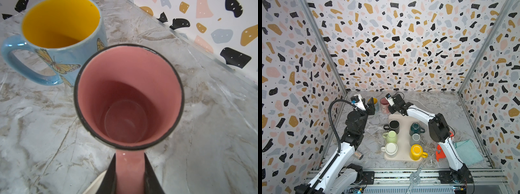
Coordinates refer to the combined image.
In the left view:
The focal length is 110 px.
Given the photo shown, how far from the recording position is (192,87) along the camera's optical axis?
223 mm

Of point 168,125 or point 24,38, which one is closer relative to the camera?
point 168,125

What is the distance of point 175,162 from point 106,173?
14.7 cm

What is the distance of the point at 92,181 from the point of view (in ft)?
0.536

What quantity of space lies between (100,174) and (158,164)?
93 millimetres

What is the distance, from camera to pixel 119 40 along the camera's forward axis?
0.863ft

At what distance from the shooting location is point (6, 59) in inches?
5.19

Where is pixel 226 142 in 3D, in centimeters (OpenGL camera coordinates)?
(16.9, -7.3, -18.7)

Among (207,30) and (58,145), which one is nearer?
(58,145)

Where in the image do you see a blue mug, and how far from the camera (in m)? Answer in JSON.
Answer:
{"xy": [71, 55], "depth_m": 0.110}

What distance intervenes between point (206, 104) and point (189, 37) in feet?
0.596

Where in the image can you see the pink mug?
(128, 94)

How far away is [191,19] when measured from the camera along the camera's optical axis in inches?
10.30

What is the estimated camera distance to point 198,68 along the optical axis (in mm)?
240

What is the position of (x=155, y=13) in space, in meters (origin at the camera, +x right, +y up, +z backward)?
(0.077, 0.229, -0.316)

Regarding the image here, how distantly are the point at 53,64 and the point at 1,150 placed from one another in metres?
0.175

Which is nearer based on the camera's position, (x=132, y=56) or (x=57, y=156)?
(x=132, y=56)

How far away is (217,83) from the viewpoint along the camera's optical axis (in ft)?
0.748

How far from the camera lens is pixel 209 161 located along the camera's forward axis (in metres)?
0.176
